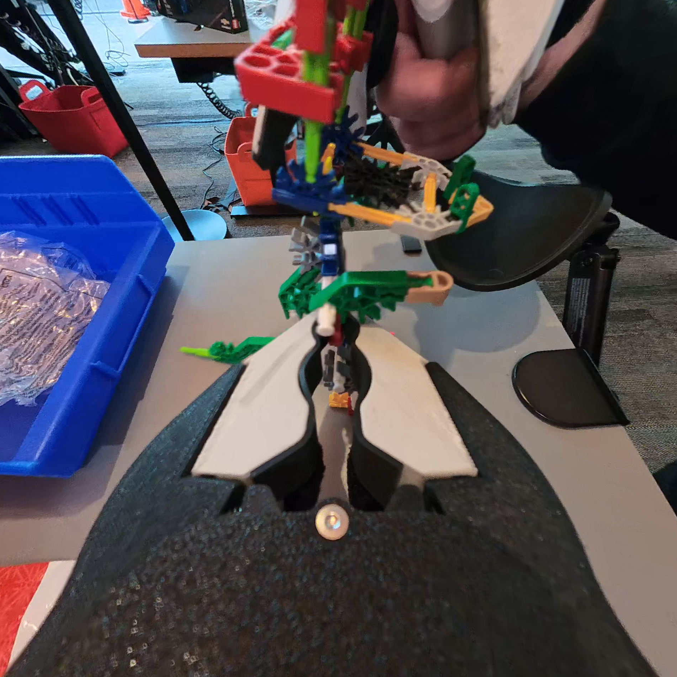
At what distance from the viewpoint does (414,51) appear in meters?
0.138

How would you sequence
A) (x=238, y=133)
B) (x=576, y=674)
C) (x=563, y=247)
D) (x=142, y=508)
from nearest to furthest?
1. (x=576, y=674)
2. (x=142, y=508)
3. (x=563, y=247)
4. (x=238, y=133)

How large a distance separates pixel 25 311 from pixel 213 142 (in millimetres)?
2249

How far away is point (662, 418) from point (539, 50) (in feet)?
4.449

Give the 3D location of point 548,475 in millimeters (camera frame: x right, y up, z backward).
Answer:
(137, -90, -186)

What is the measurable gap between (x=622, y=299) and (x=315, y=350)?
63.67 inches

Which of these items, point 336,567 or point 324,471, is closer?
point 336,567

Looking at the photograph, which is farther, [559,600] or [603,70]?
[603,70]

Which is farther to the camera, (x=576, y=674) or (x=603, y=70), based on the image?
(x=603, y=70)

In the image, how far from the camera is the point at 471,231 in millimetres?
202

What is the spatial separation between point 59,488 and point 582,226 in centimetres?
36.2

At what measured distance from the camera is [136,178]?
172.7 centimetres

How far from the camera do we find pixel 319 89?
2.54 inches

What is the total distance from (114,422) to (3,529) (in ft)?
0.251

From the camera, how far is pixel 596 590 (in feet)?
0.152

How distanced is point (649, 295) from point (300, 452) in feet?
5.728

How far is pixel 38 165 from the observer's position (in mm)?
213

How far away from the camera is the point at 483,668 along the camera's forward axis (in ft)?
0.120

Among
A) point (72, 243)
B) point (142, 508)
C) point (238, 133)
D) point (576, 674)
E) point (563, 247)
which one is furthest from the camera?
point (238, 133)

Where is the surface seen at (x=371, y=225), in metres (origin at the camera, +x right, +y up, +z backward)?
(0.097, 0.331, -0.841)

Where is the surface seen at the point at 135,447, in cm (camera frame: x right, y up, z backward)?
(-14.1, -7.6, -19.8)

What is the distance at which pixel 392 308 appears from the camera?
0.344 feet

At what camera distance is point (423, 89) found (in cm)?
13.7
